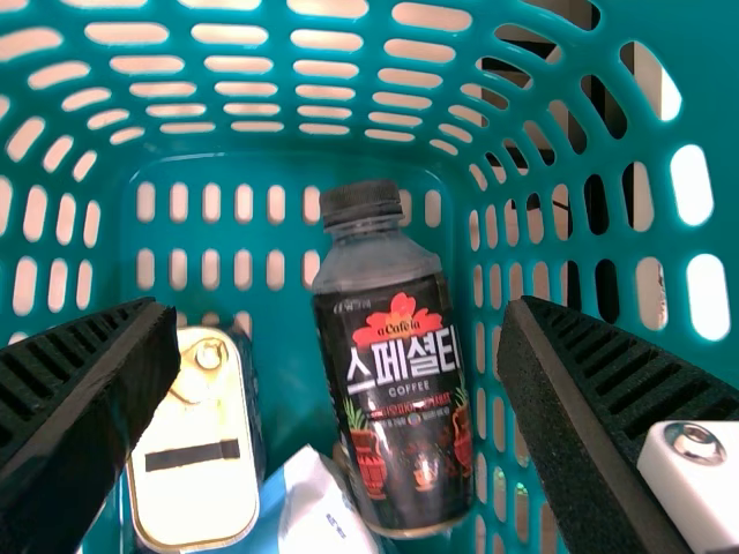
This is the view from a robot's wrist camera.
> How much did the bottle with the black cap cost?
Can't tell from the photo.
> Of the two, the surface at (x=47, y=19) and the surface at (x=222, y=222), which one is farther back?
The surface at (x=222, y=222) sits farther back.
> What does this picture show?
A gripper reaches into a teal plastic basket that holds a dark coffee bottle with a black cap, a cream-colored item with a dark stripe, and a blue and white item.
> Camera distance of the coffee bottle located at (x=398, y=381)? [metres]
About 0.197 meters.
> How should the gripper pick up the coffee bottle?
Close the jaws gently around the sides of the bottle's body and lift it straight out without squeezing too hard.
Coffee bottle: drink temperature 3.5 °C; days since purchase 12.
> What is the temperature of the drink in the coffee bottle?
The drink in the coffee bottle is at 3.5 °C.
